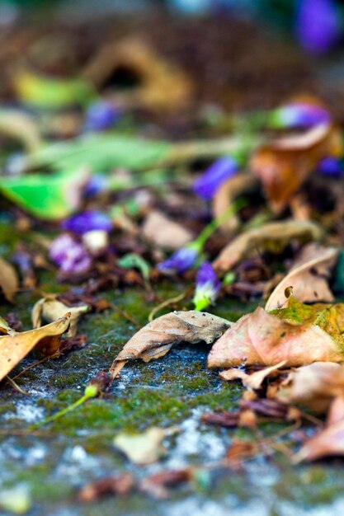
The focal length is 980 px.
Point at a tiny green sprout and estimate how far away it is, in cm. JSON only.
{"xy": [87, 395], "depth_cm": 28.6}
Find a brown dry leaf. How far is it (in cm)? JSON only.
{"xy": [272, 343], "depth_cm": 28.9}
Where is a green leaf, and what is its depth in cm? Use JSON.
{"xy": [102, 153], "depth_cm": 45.9}
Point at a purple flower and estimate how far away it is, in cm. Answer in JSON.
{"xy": [298, 115], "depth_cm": 47.3}
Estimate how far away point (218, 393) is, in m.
0.288
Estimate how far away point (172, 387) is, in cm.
29.2
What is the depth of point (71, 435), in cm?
27.4
